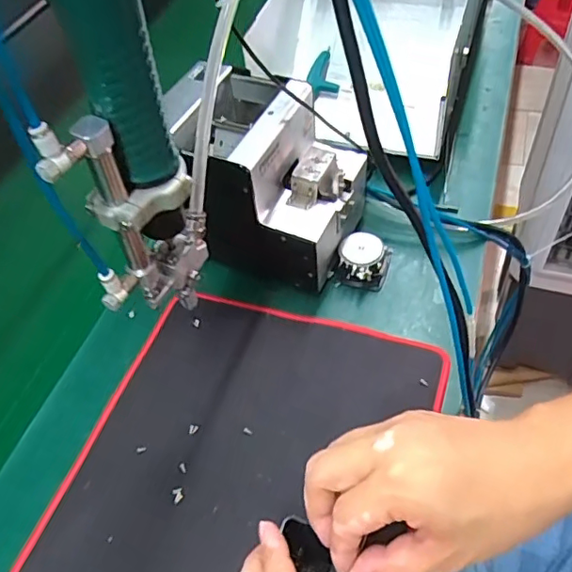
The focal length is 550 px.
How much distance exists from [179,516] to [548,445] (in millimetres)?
263

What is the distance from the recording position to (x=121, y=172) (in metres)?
0.266

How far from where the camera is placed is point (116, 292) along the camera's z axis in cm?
30.4

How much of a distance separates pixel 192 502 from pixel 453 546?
7.97 inches

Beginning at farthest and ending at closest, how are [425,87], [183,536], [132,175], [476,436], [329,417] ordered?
[425,87] > [329,417] > [183,536] > [476,436] > [132,175]

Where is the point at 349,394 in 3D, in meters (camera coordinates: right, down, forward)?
(0.053, 0.091, 0.457)

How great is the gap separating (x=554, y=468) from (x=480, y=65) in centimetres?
59.1

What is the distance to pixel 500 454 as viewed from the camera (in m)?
0.299

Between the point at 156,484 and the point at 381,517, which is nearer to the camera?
the point at 381,517

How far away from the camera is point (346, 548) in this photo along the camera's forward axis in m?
0.315

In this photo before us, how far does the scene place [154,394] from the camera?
18.66 inches

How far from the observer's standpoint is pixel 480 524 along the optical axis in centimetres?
28.5

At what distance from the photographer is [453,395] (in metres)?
0.449

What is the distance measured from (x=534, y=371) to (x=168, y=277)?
3.377 ft

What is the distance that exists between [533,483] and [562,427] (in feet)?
0.134

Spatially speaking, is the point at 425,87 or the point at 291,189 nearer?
the point at 291,189

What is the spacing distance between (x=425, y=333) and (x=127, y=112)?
0.331m

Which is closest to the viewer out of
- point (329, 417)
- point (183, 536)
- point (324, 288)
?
point (183, 536)

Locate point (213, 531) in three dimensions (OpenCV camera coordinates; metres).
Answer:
(-0.054, 0.180, 0.401)

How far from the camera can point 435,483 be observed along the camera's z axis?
0.286 metres

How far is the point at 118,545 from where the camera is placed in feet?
1.313

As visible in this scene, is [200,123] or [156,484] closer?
[200,123]

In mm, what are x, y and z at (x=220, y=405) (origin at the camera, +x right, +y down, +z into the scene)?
(-55, 101, 461)
